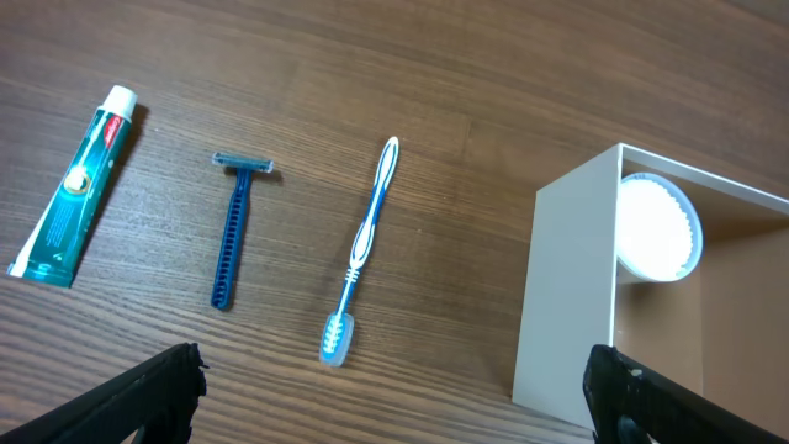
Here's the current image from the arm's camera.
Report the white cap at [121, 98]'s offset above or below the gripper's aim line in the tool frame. up 2.8 cm
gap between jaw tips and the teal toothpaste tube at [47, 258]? 28.1 cm
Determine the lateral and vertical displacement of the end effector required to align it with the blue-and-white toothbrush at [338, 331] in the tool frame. left 3.9 cm, then down 11.6 cm
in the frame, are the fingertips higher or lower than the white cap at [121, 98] lower
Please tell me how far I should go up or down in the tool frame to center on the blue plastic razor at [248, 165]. down 2.0 cm
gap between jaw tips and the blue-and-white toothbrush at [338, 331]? 18.9 cm
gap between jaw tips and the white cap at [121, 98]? 30.0 cm
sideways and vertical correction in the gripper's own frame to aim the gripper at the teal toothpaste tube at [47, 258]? left 22.8 cm, then down 6.3 cm
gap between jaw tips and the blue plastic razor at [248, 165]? 24.2 cm
